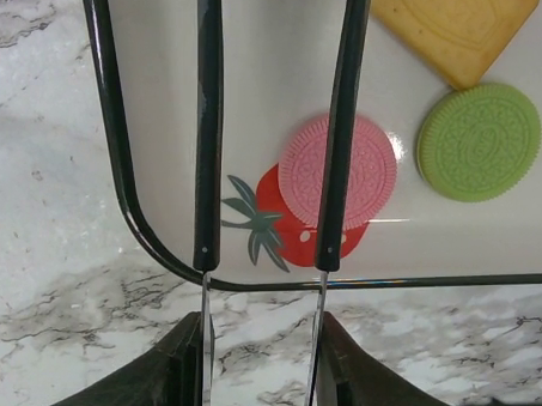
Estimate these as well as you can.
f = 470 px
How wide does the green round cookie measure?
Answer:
Just about 45 millimeters.
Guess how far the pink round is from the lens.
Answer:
174 millimeters, roughly.
